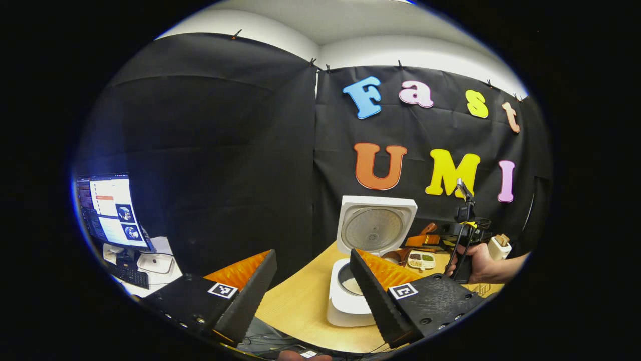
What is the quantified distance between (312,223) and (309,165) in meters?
0.423

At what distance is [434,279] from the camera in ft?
0.202

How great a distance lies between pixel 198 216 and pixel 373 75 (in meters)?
1.315

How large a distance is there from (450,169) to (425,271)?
0.597 m

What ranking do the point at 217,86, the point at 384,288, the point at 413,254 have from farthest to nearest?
the point at 413,254, the point at 217,86, the point at 384,288

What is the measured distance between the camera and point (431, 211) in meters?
0.709

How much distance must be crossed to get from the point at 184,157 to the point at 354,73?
1116 mm

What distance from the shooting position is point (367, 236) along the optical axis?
0.447 m

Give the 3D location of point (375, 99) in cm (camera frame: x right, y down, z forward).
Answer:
(34.3, -57.2, 81.5)

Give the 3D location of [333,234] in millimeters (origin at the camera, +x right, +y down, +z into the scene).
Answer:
(88, 383, 956)

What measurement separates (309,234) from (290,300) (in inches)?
26.00

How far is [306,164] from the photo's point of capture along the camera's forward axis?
93.8cm

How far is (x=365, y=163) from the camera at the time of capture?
2.847 feet

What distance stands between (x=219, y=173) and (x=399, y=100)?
3.449 ft

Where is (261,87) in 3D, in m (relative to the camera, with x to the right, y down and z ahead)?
(-0.291, -0.535, 0.639)

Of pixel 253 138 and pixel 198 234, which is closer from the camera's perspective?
pixel 198 234

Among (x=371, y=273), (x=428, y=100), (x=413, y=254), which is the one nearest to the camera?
(x=371, y=273)

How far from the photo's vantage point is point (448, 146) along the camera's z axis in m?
0.639

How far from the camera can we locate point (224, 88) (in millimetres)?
494

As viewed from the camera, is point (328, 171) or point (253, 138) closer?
point (253, 138)

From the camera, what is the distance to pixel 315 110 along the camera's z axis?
95.2cm

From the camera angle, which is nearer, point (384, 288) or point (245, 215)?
point (384, 288)

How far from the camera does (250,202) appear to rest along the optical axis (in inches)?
27.42
